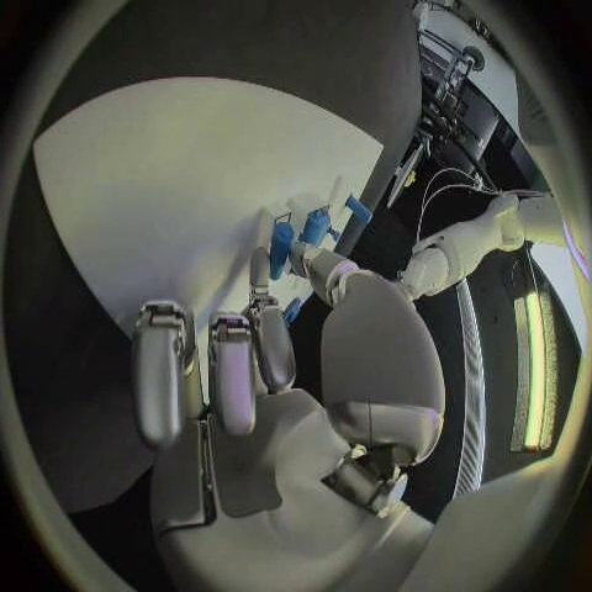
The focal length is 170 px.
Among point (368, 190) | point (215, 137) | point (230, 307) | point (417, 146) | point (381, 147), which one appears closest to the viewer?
point (215, 137)

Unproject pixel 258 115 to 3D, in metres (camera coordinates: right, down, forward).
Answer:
(-0.018, -0.078, 0.068)

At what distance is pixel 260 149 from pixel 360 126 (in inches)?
5.70

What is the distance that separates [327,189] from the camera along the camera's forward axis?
0.18 metres

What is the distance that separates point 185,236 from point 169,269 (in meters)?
0.02

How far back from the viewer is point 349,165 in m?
0.18

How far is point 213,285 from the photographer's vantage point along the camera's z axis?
123 mm

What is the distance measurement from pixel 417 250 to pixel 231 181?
43.6cm

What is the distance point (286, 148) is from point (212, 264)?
3.30 inches

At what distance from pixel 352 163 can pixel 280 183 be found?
0.13 meters

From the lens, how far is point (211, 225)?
0.09 metres

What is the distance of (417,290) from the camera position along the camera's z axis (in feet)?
1.03

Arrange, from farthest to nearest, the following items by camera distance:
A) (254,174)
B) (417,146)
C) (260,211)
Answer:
(417,146), (260,211), (254,174)

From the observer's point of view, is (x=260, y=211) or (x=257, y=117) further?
(x=260, y=211)

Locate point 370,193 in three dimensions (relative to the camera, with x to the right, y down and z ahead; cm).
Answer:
(19.9, -20.7, 36.2)

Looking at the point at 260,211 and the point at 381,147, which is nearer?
the point at 260,211

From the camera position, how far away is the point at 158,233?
0.06 metres

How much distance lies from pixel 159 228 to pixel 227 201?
0.04m

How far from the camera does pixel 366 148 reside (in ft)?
0.63

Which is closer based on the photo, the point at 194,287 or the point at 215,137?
the point at 215,137

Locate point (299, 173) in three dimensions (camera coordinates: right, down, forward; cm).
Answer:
(0.6, -8.1, 12.4)

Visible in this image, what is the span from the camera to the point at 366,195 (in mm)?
348

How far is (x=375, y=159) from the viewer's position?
0.24 metres
